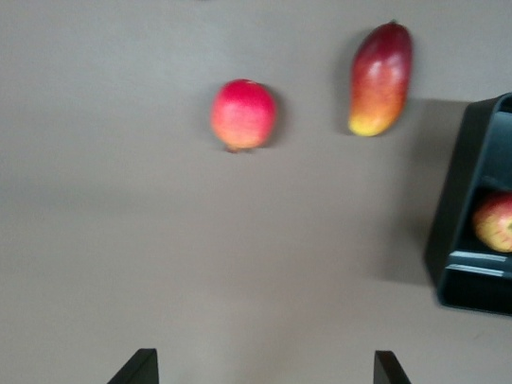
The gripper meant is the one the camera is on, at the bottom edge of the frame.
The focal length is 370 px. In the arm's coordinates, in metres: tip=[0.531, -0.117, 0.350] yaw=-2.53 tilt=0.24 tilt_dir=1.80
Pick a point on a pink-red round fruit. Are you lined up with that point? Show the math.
Pink-red round fruit: pixel (243, 114)
Going straight down, the gripper lands at: (304, 196)
Error right in the picture ≈ -0.063 m
Error up in the picture ≈ 0.109 m
Picture right, in the arm's axes = (cos(yaw), sin(yaw)) = (cos(-2.53), sin(-2.53)) = (-0.819, -0.574)
Picture up, in the arm's axes = (-sin(yaw), cos(yaw)) = (0.574, -0.819)
Move = error right * picture right + error up * picture up = -0.063 * (-0.819, -0.574) + 0.109 * (0.574, -0.819) = (0.114, -0.053) m
Goal = tip + move = (0.531, -0.117) + (0.114, -0.053) = (0.645, -0.170) m
Distance to move = sqrt(0.114^2 + (-0.053)^2) = 0.126 m
Lined up (within 0.02 m)? 0.126 >= 0.02, so no
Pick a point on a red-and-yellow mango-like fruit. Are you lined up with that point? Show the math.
Red-and-yellow mango-like fruit: pixel (380, 78)
Going straight down, the gripper lands at: (304, 196)
Error right in the picture ≈ 0.086 m
Error up in the picture ≈ 0.142 m
Picture right, in the arm's axes = (cos(yaw), sin(yaw)) = (cos(-2.53), sin(-2.53)) = (-0.819, -0.574)
Picture up, in the arm's axes = (-sin(yaw), cos(yaw)) = (0.574, -0.819)
Move = error right * picture right + error up * picture up = 0.086 * (-0.819, -0.574) + 0.142 * (0.574, -0.819) = (0.011, -0.166) m
Goal = tip + move = (0.531, -0.117) + (0.011, -0.166) = (0.542, -0.283) m
Distance to move = sqrt(0.011^2 + (-0.166)^2) = 0.166 m
Lined up (within 0.02 m)? 0.166 >= 0.02, so no
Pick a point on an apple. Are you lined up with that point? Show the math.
Apple: pixel (510, 222)
Going straight down, the gripper lands at: (304, 196)
Error right in the picture ≈ 0.245 m
Error up in the picture ≈ -0.018 m
Picture right, in the arm's axes = (cos(yaw), sin(yaw)) = (cos(-2.53), sin(-2.53)) = (-0.819, -0.574)
Picture up, in the arm's axes = (-sin(yaw), cos(yaw)) = (0.574, -0.819)
Move = error right * picture right + error up * picture up = 0.245 * (-0.819, -0.574) + (-0.018) * (0.574, -0.819) = (-0.211, -0.126) m
Goal = tip + move = (0.531, -0.117) + (-0.211, -0.126) = (0.320, -0.243) m
Distance to move = sqrt((-0.211)^2 + (-0.126)^2) = 0.246 m
Lined up (within 0.02 m)? 0.246 >= 0.02, so no
